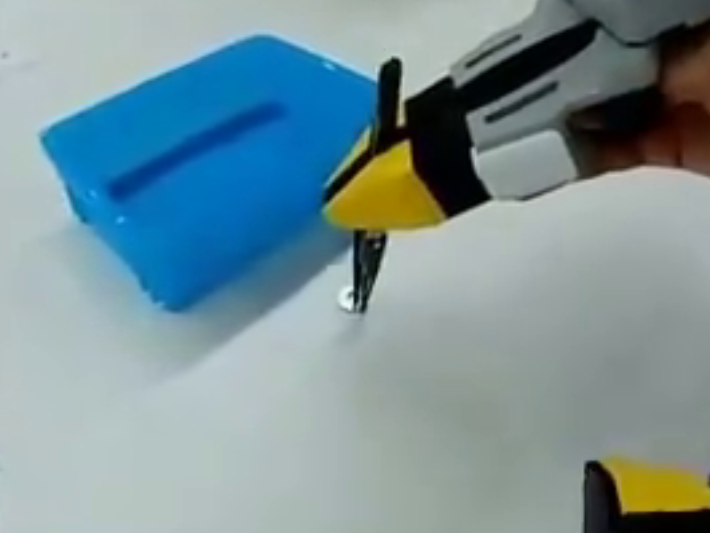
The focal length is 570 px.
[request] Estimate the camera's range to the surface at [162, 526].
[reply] In camera coordinates, the surface at [162, 526] has a depth of 193 millimeters.
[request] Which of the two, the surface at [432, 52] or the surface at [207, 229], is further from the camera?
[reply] Between the surface at [432, 52] and the surface at [207, 229], the object deeper in the scene is the surface at [432, 52].
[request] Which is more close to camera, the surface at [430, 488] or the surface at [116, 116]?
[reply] In this photo, of the surface at [430, 488] and the surface at [116, 116], the one closer to the camera is the surface at [430, 488].
